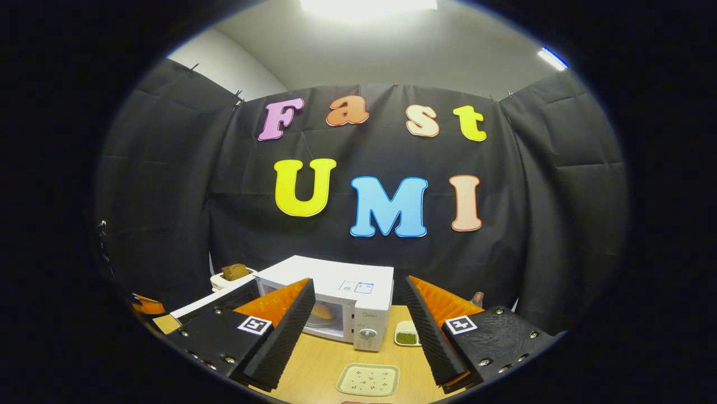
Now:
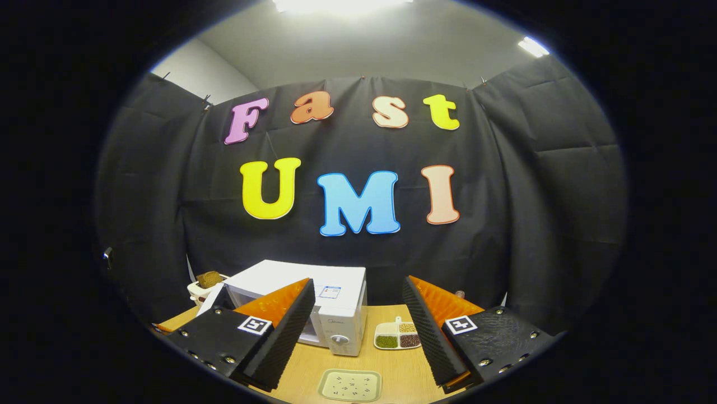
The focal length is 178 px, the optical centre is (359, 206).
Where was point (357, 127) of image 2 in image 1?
[391, 134]
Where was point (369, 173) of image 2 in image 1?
[401, 178]
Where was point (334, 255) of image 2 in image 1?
[362, 255]
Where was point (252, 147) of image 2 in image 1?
[287, 145]
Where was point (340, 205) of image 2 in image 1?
[372, 207]
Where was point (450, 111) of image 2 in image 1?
[478, 122]
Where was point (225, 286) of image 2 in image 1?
[256, 279]
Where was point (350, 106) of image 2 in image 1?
[384, 112]
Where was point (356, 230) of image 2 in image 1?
[385, 232]
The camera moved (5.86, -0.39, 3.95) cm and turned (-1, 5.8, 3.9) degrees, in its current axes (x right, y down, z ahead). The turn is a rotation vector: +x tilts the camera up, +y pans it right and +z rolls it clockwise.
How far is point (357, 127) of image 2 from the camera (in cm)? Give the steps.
Match in image 1: (391, 134)
Lens distortion: too large to triangulate
Depth ≈ 76.1 cm
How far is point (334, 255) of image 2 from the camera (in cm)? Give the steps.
Match in image 1: (362, 255)
Lens distortion: too large to triangulate
Depth ≈ 74.2 cm
